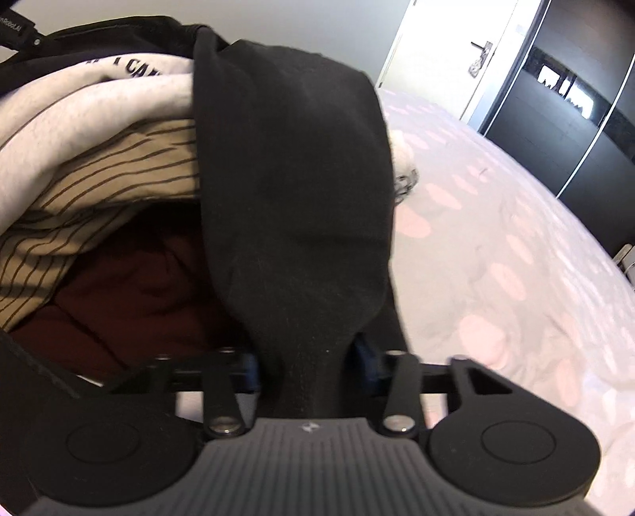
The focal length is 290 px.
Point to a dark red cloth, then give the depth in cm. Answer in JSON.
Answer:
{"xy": [131, 286], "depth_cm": 18.3}

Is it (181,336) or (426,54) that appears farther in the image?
(426,54)

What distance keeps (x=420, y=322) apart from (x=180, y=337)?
0.685ft

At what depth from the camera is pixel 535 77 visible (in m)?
1.394

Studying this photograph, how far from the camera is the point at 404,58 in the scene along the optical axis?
6.612ft

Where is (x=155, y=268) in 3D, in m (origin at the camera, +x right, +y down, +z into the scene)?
(-0.110, 0.000, 0.190)

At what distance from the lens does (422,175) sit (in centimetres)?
50.8

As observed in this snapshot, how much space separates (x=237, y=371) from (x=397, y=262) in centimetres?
26.0

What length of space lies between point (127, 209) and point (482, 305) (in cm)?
36.7

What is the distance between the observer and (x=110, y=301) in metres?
0.175

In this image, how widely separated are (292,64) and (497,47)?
236.9 centimetres

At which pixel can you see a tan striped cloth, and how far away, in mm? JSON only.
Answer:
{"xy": [99, 178], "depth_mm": 144}

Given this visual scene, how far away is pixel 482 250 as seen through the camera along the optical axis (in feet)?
1.313

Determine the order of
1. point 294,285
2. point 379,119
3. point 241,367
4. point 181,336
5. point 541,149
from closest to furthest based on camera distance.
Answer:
point 241,367
point 294,285
point 181,336
point 379,119
point 541,149

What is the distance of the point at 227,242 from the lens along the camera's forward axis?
0.460ft

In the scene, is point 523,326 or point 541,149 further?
point 541,149

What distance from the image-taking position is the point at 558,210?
0.858 meters

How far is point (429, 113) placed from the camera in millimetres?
1023

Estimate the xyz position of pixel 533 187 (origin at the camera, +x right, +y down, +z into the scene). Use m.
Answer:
(0.849, -0.310, 0.888)
